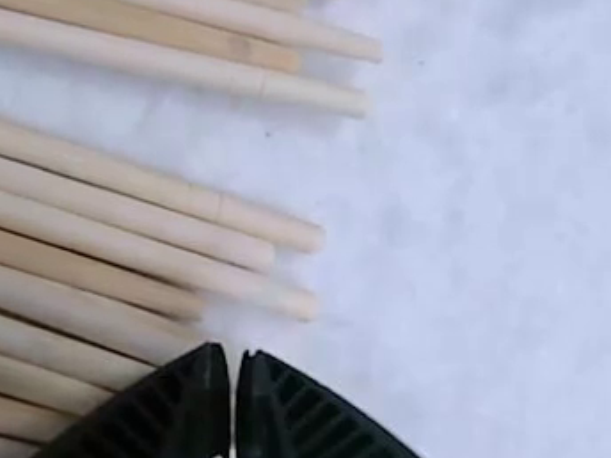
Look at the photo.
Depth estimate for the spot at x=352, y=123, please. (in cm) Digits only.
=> 17.5
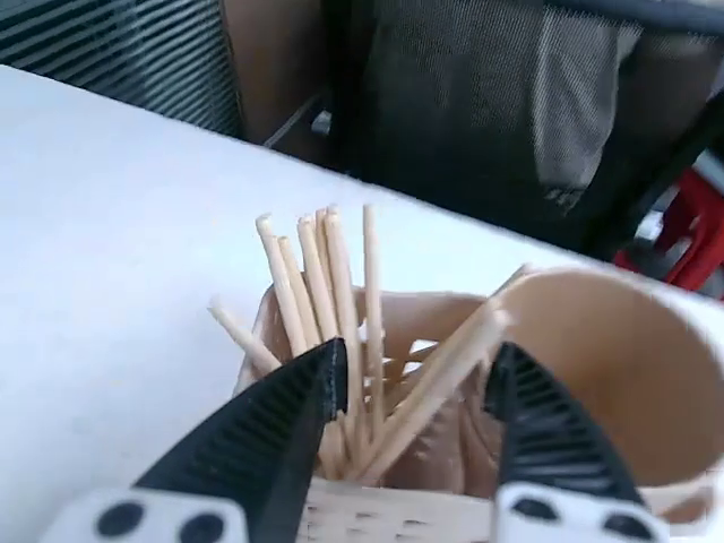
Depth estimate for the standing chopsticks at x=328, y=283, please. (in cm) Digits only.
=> 18.4
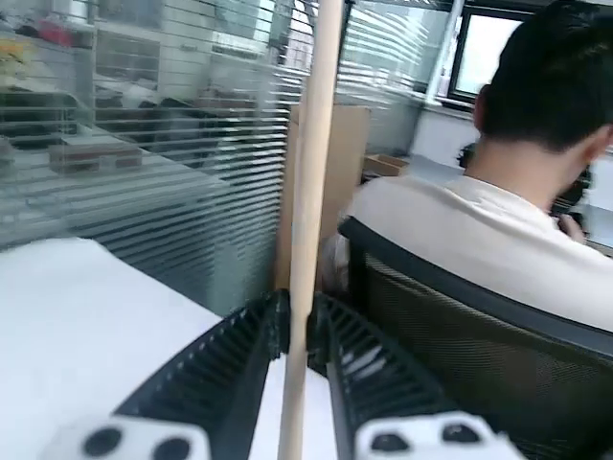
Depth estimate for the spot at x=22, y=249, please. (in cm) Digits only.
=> 69.2
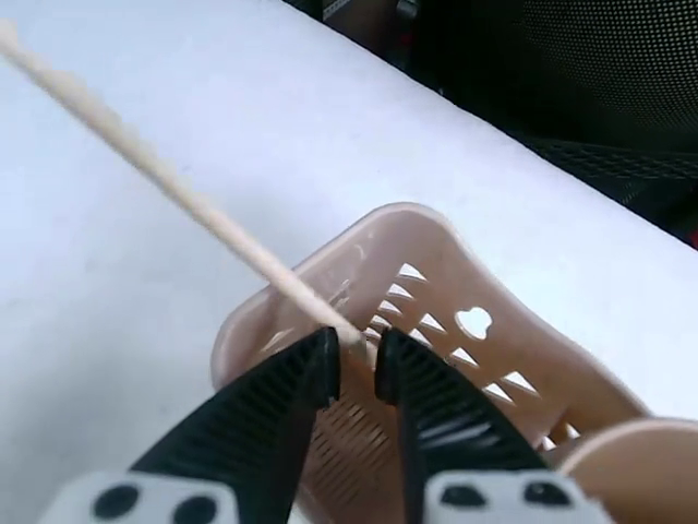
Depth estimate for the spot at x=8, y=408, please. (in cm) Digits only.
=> 22.1
